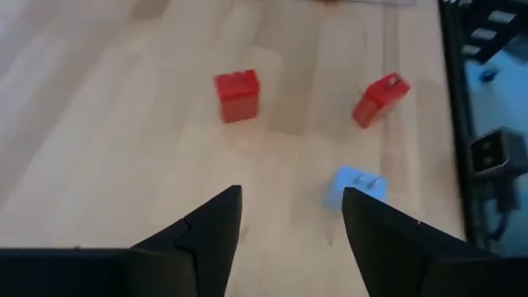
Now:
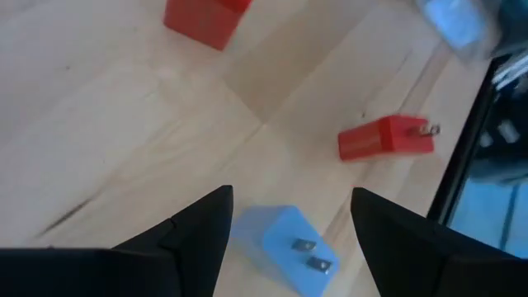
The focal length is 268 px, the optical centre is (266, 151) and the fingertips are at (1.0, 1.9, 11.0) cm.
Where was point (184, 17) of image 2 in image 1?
[233, 113]
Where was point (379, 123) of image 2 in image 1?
[366, 95]
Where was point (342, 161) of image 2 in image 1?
[365, 127]
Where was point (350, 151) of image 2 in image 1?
[363, 119]
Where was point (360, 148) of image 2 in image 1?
[368, 114]
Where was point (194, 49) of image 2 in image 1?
[245, 124]
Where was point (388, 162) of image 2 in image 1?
[395, 109]
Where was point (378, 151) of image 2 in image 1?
[377, 110]
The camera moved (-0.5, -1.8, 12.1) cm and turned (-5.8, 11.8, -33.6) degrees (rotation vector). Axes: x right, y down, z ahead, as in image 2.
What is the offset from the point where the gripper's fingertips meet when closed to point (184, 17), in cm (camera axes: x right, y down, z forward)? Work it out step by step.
In image 1: (233, 113)
Lens distortion: small
Without the rotation = (233, 113) rotated by (5.8, -11.8, 33.6) degrees = (213, 55)
Shift in y = 55 - 17 = 38 px
Pixels from centre = 55 - 151 = -96 px
Depth = (focal length * move down - pixels from centre * move ahead) / shift = (268 * (-1.8) - (-96) * 12.1) / 38 = (-482.4 - (-1161.6)) / 38 = 679.2 / 38 = 17.9 cm
Right of the camera = (x - centre x) * depth / focal length = (184 - 266) * 17.9 / 268 = -5.5 cm
Down from the camera = (y - centre y) * depth / focal length = (17 - 151) * 17.9 / 268 = -8.9 cm
Offset = (right, down, depth) - fingertips = (-5.5, -8.9, 17.9) - (1.0, 1.9, 11.0) = (-6.5, -10.8, 6.9) cm
Between the fingers? no
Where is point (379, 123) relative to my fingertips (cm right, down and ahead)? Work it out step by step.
In image 1: (366, 95)
Lens distortion: small
Without the rotation = (366, 95) rotated by (5.8, -11.8, 33.6) degrees = (331, 119)
Shift in x = 331 - 379 = -48 px
Pixels from centre = 331 - 266 = 65 px
Depth = (focal length * move right - pixels from centre * move ahead) / shift = (268 * (-0.5) - 65 * 12.1) / (-48) = (-134 - 786.5) / (-48) = -920.5 / (-48) = 19.2 cm
Right of the camera = (x - centre x) * depth / focal length = (379 - 266) * 19.2 / 268 = 8.1 cm
Down from the camera = (y - centre y) * depth / focal length = (123 - 151) * 19.2 / 268 = -2.0 cm
Offset = (right, down, depth) - fingertips = (8.1, -2.0, 19.2) - (1.0, 1.9, 11.0) = (7.1, -3.9, 8.2) cm
Between the fingers? no
